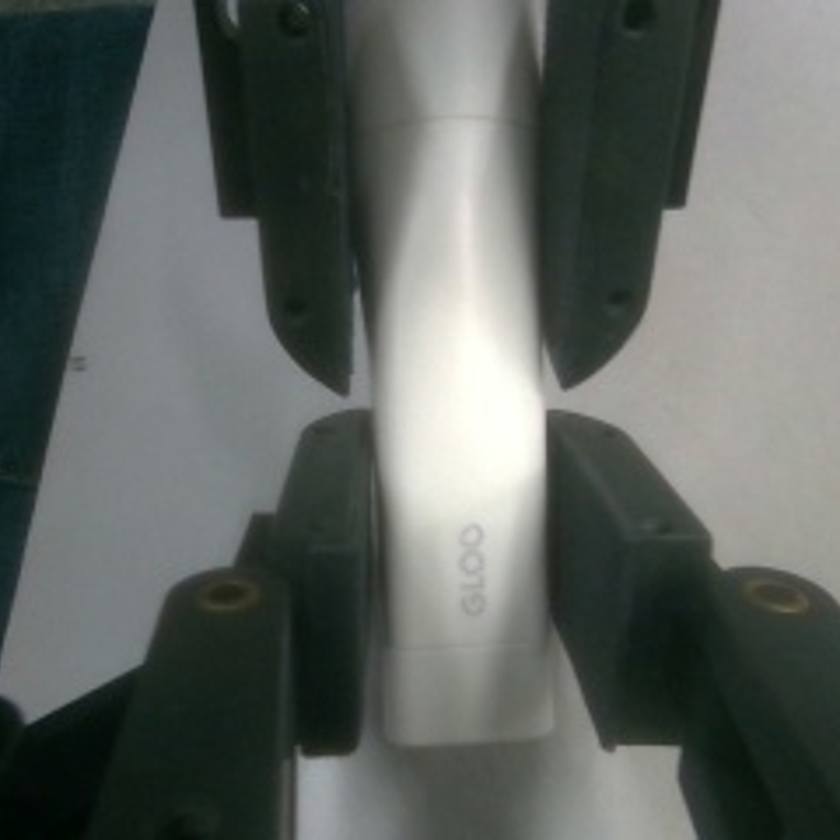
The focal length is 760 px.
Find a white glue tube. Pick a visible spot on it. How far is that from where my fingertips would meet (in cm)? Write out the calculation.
Where the fingertips would meet: pixel (451, 464), depth ≈ 11.2 cm
White glue tube: pixel (446, 71), depth ≈ 8.1 cm
Ahead = object depth - fingertip depth = 8.1 - 11.2 = -3.1 cm
Right of the fingertips ≈ -0.3 cm
Down from the fingertips ≈ -4.4 cm
Total distance = √(ahead² + right² + down²) = √((-3.1)² + (-0.3)² + (-4.4)²) = 5.4 cm
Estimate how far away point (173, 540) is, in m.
0.117
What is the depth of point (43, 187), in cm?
21.2
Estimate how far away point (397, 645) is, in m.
0.087
